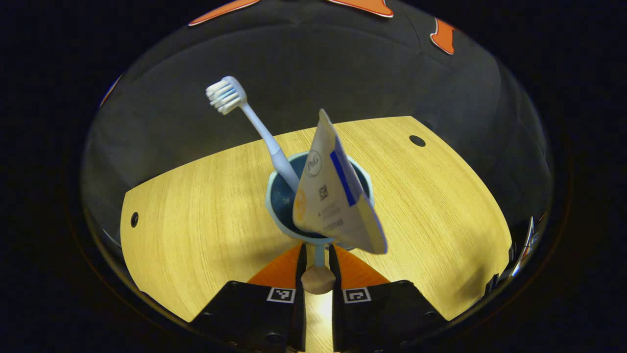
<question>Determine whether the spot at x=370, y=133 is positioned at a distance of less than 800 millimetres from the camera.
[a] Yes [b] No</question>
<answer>[a] Yes</answer>
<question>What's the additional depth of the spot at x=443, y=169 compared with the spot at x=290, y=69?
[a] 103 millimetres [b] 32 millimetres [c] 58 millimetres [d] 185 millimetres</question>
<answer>[a] 103 millimetres</answer>
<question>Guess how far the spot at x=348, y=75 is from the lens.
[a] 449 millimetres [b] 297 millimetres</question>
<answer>[b] 297 millimetres</answer>
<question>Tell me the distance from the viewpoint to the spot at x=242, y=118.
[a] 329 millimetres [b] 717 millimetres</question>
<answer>[a] 329 millimetres</answer>
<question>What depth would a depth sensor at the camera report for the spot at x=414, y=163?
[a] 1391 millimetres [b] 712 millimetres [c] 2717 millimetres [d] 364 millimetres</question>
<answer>[d] 364 millimetres</answer>
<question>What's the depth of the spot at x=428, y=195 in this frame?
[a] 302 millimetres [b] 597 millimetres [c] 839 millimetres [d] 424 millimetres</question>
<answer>[a] 302 millimetres</answer>
